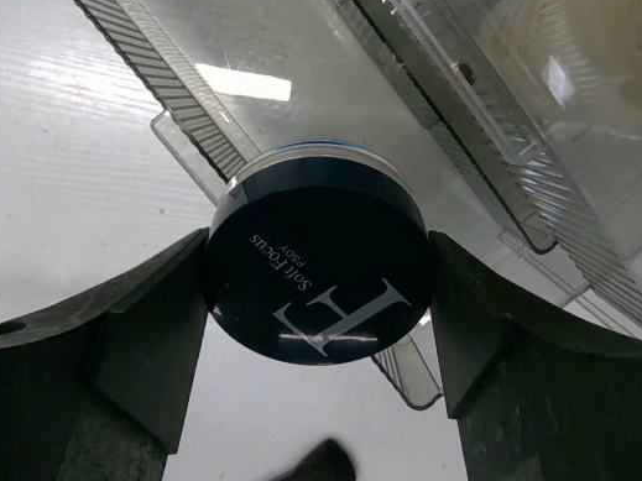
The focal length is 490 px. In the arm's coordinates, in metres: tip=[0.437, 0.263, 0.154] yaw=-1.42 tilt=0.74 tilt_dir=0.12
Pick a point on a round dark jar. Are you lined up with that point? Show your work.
Round dark jar: at (319, 271)
Spot straight below the gripper: (319, 243)
Gap right in the image ~ 0.000 m
Gap up in the image ~ -0.002 m
Image right, in the arm's axes = (cos(yaw), sin(yaw)) = (cos(-1.42), sin(-1.42)) = (0.150, -0.989)
Image up, in the arm's axes = (-sin(yaw), cos(yaw)) = (0.989, 0.150)
Move = gap right * image right + gap up * image up = 0.000 * (0.150, -0.989) + (-0.002) * (0.989, 0.150) = (-0.002, 0.000) m
Target = tip + move = (0.437, 0.263) + (-0.002, 0.000) = (0.435, 0.263) m
Length of the move = sqrt((-0.002)**2 + 0.000**2) = 0.002 m
Lined up (within 0.02 m)? 0.002 < 0.02, so yes
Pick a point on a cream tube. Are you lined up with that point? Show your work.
Cream tube: at (625, 24)
Spot straight below the gripper: (319, 243)
Gap right in the image ~ 0.057 m
Gap up in the image ~ 0.055 m
Image right, in the arm's axes = (cos(yaw), sin(yaw)) = (cos(-1.42), sin(-1.42)) = (0.150, -0.989)
Image up, in the arm's axes = (-sin(yaw), cos(yaw)) = (0.989, 0.150)
Move = gap right * image right + gap up * image up = 0.057 * (0.150, -0.989) + 0.055 * (0.989, 0.150) = (0.063, -0.048) m
Target = tip + move = (0.437, 0.263) + (0.063, -0.048) = (0.500, 0.215) m
Length of the move = sqrt(0.063**2 + (-0.048)**2) = 0.079 m
Lined up (within 0.02 m)? 0.079 >= 0.02, so no
